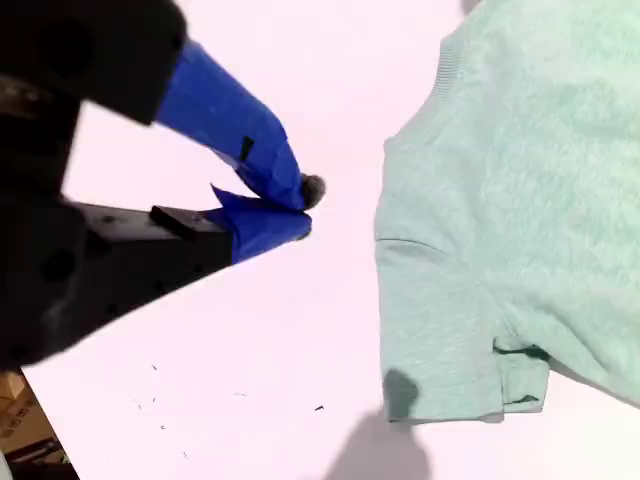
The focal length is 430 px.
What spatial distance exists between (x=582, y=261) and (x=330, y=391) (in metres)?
0.124

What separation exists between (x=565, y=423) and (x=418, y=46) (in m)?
0.193

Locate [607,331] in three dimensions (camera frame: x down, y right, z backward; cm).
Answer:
(3.6, 8.7, -14.5)

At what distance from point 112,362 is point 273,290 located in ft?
0.486

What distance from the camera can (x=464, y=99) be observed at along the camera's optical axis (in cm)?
18.4

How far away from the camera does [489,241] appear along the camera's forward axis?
172 mm

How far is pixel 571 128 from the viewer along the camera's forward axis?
0.162 metres

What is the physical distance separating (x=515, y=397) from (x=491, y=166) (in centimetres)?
9.6

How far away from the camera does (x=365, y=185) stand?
220mm

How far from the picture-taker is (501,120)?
6.90 inches

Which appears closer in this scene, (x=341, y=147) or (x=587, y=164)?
(x=587, y=164)

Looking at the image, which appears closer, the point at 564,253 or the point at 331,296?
the point at 564,253

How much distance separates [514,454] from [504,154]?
0.398ft

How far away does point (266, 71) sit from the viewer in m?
0.287

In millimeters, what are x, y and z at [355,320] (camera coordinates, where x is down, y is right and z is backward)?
(47, 6, -205)

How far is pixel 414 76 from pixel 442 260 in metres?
0.107

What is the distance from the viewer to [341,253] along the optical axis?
0.720ft

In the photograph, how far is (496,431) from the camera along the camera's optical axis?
160 mm

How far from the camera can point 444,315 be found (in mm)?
180

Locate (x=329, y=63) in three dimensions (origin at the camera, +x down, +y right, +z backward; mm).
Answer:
(-109, -8, -255)

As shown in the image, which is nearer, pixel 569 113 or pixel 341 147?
pixel 569 113
